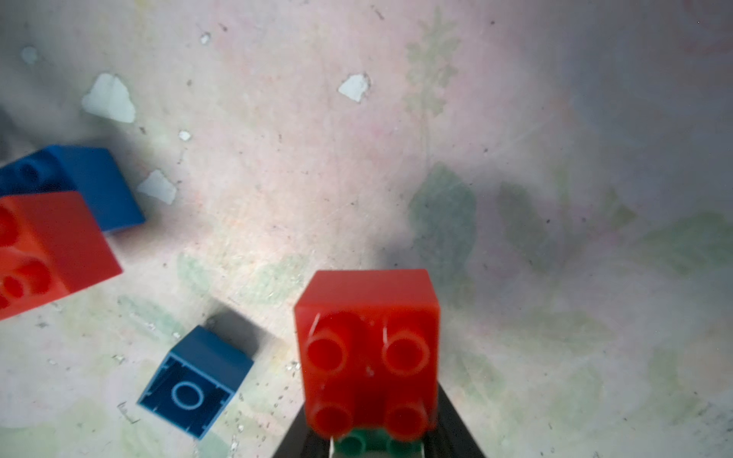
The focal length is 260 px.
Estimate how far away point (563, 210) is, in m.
0.116
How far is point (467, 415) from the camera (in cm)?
14.0
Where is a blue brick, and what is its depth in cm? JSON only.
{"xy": [189, 392], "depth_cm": 11.6}
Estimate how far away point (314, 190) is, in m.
0.114
